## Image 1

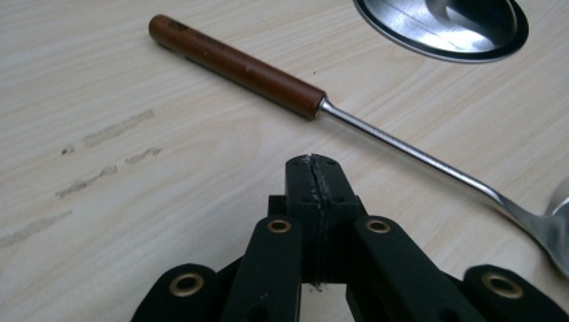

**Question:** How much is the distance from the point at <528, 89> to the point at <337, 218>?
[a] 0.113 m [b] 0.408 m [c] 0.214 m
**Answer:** [c] 0.214 m

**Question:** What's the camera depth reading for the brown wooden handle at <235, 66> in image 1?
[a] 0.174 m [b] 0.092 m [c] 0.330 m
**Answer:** [a] 0.174 m

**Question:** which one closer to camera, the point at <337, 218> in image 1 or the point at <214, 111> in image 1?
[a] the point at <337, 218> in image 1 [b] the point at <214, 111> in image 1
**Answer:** [a] the point at <337, 218> in image 1

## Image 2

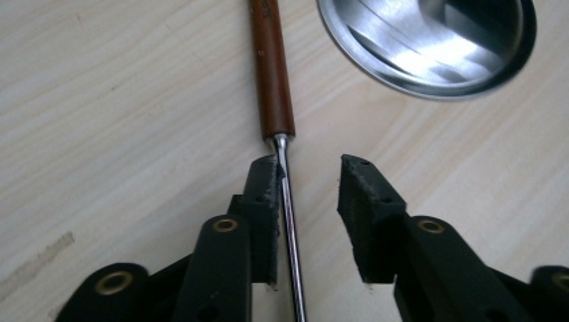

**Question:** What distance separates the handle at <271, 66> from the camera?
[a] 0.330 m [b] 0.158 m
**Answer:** [b] 0.158 m

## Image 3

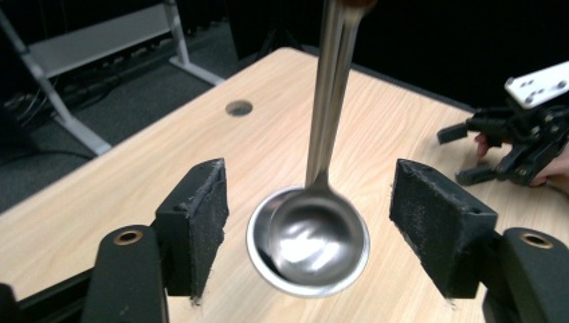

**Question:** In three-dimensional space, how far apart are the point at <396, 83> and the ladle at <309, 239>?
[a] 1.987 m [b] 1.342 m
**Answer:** [b] 1.342 m

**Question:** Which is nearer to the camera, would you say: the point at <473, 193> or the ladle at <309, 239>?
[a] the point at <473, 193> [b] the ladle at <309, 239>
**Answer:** [b] the ladle at <309, 239>

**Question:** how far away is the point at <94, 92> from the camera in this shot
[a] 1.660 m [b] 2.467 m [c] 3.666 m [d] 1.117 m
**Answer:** [a] 1.660 m

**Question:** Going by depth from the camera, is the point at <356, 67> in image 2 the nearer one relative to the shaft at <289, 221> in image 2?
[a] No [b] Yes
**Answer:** [a] No

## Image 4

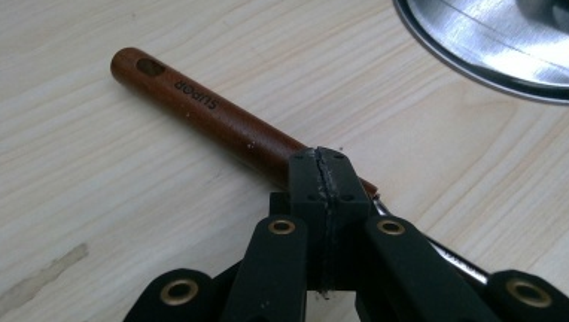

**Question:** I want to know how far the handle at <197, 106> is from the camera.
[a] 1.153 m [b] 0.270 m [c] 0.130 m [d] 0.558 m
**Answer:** [c] 0.130 m

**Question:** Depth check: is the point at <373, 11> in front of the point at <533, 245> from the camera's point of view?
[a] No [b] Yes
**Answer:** [a] No

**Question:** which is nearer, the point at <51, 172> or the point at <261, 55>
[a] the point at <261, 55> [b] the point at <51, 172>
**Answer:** [b] the point at <51, 172>

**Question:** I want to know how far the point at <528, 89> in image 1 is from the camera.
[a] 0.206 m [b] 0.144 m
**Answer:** [a] 0.206 m

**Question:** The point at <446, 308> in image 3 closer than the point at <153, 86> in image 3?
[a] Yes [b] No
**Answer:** [a] Yes

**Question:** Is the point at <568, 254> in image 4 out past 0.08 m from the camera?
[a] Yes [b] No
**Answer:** [a] Yes

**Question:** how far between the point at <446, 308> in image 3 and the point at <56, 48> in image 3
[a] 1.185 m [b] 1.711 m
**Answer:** [b] 1.711 m

